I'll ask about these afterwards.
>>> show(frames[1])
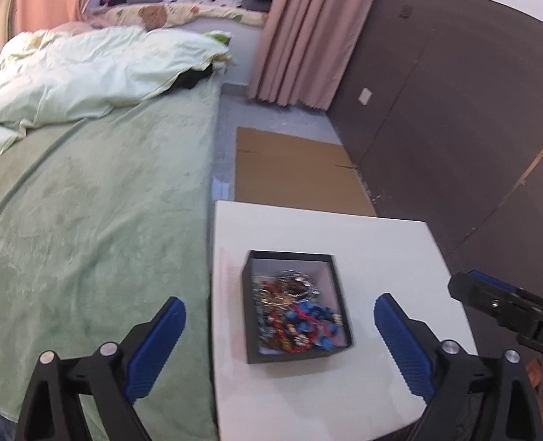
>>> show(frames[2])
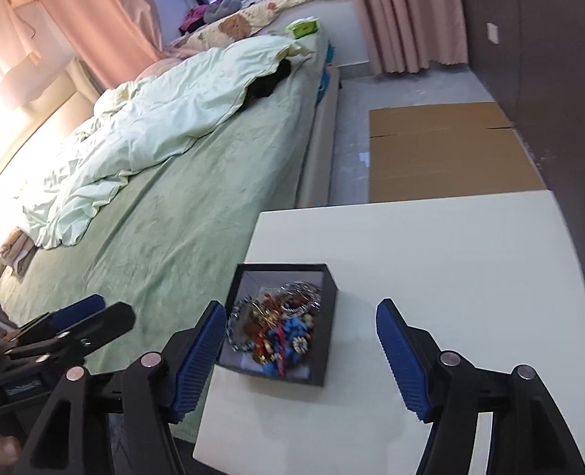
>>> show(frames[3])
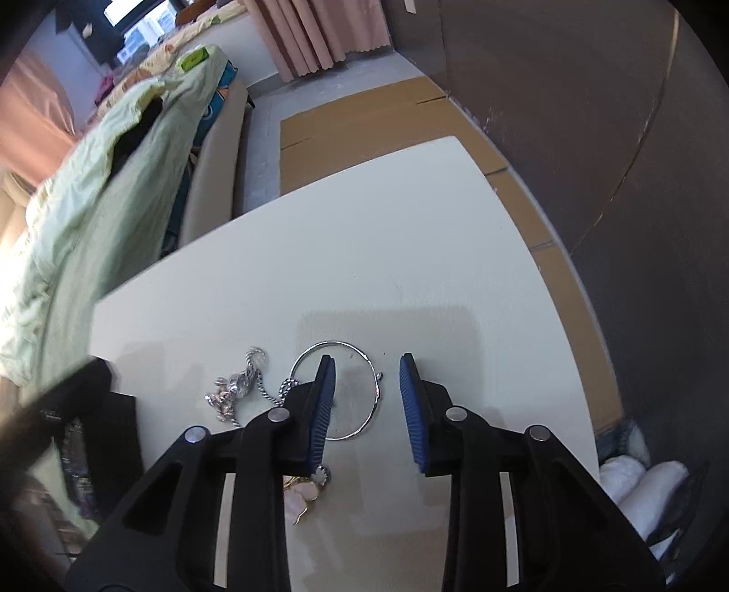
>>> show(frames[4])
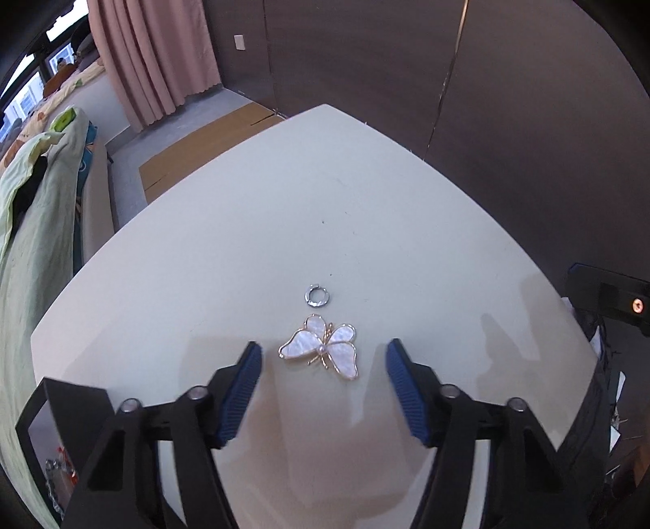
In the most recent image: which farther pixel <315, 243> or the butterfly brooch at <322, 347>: Pixel <315, 243>
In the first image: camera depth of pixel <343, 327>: 10 inches
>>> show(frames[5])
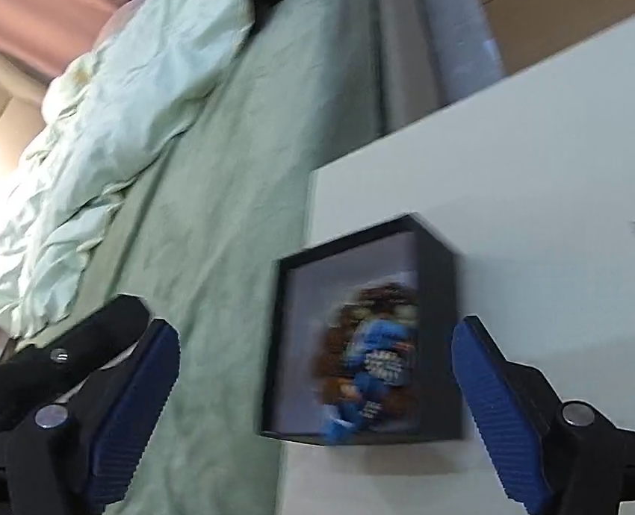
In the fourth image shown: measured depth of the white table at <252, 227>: 6 inches
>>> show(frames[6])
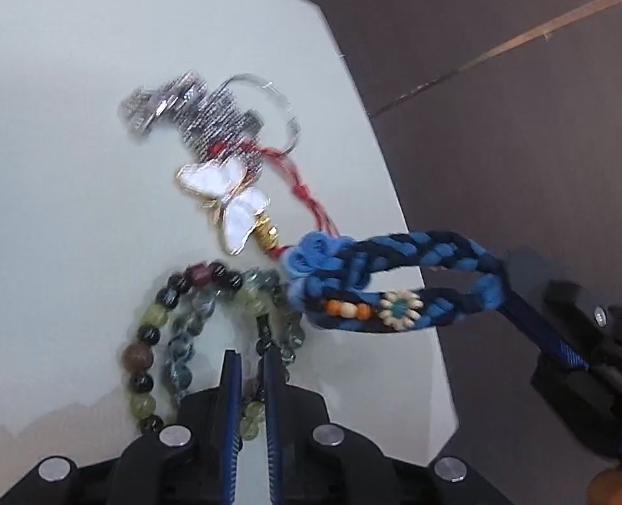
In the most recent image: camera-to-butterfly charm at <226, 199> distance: 7 inches
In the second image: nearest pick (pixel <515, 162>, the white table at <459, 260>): The white table at <459, 260>
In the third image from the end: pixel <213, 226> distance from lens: 6 inches
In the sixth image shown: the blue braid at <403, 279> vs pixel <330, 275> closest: Pixel <330, 275>
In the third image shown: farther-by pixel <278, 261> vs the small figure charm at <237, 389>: 1 inch
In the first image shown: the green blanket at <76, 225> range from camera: 11 inches
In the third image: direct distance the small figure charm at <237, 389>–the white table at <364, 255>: 4 inches
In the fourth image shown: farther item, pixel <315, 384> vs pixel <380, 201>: Pixel <380, 201>
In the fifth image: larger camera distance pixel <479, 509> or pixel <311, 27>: Pixel <311, 27>
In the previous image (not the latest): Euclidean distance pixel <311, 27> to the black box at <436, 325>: 21 inches
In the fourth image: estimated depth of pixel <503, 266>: 6 inches
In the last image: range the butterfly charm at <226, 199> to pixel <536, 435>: 26 inches
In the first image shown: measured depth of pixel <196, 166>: 17 inches
